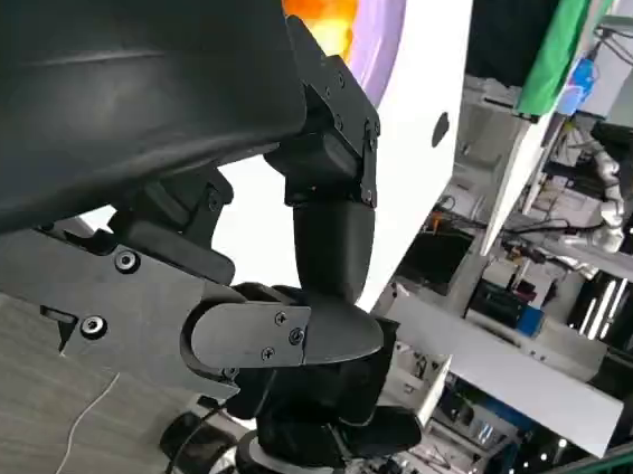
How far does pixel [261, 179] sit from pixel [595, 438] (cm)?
347.5 cm.
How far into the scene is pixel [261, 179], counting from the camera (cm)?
35.1 cm.
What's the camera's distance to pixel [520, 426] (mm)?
4122 mm.
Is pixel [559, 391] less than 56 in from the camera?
No.
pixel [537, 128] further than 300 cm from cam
No.
